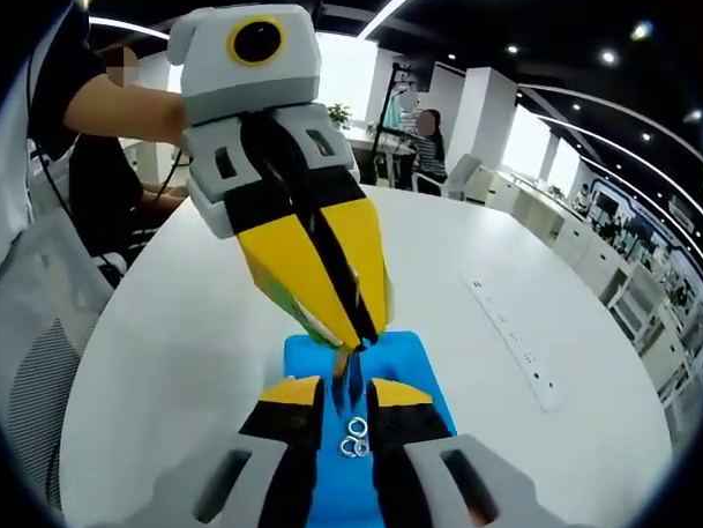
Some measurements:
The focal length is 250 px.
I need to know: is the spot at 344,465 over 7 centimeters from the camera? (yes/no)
yes

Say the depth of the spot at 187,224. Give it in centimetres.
Looks like 39.7 centimeters.

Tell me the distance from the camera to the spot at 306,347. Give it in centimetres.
That's 19.5 centimeters.

